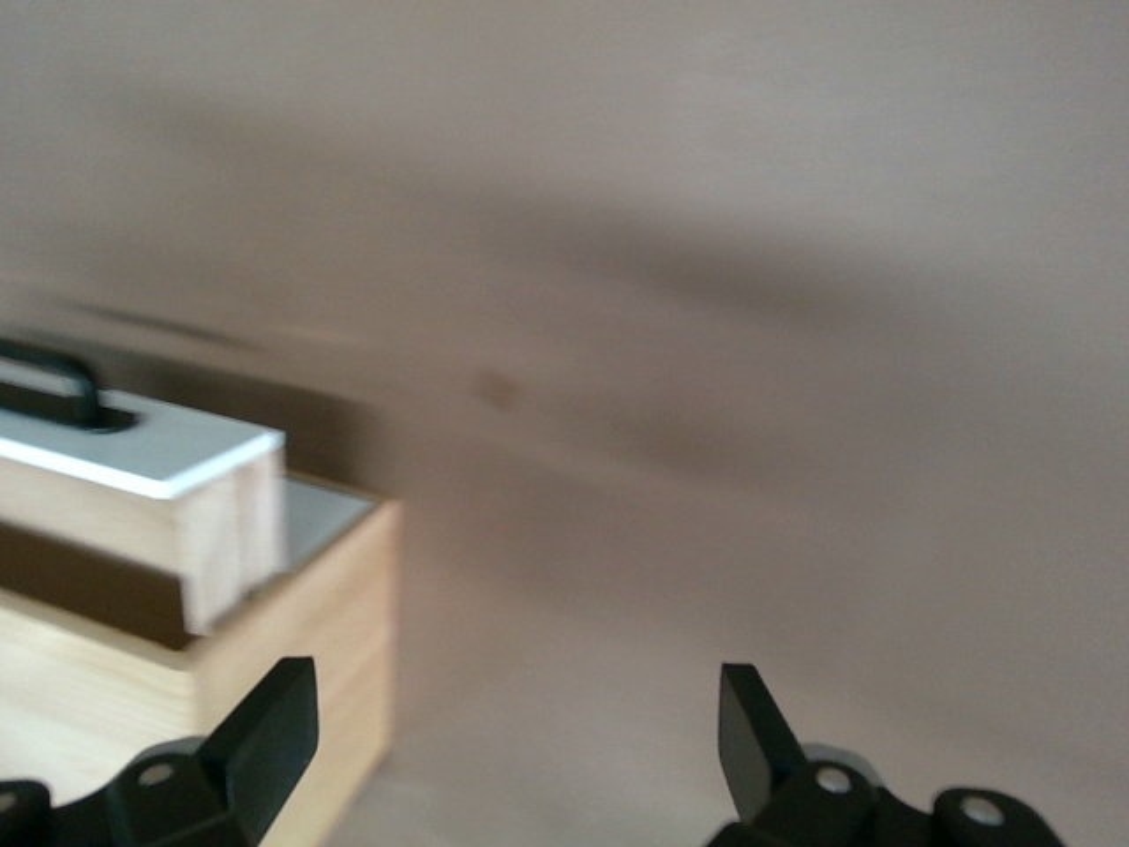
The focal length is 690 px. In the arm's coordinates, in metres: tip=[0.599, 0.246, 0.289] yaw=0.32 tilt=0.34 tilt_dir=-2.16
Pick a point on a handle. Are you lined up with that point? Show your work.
Handle: at (80, 410)
Going straight down, the gripper lands at: (671, 379)
Gap right in the image ≈ -0.311 m
Gap up in the image ≈ -0.001 m
Image right, in the arm's axes = (cos(yaw), sin(yaw)) = (cos(0.32), sin(0.32)) = (0.949, 0.315)
Image up, in the arm's axes = (-sin(yaw), cos(yaw)) = (-0.315, 0.949)
Move = gap right × image right + gap up × image up = -0.311 × (0.949, 0.315) + (-0.001) × (-0.315, 0.949) = (-0.295, -0.099) m
Goal = tip + move = (0.599, 0.246) + (-0.295, -0.099) = (0.304, 0.147) m
Length of the move = √((-0.295)² + (-0.099)²) = 0.311 m
Lined up (within 0.02 m)? 0.311 ≥ 0.02, so no
